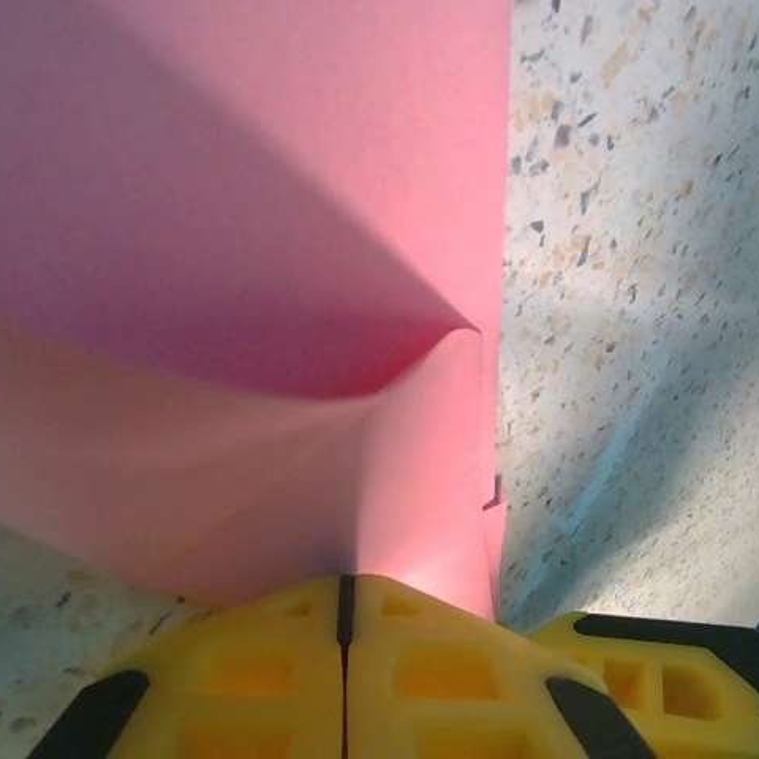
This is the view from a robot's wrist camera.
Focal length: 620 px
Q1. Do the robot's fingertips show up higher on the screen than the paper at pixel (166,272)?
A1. No.

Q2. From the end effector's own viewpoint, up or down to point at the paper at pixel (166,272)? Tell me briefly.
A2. Head up to aim at the paper at pixel (166,272).

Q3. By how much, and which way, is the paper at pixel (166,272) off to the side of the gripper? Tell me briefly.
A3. 16 mm left or so.

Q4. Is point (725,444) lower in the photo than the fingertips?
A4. No.

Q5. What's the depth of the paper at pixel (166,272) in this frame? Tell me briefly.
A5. Close to 54 mm.

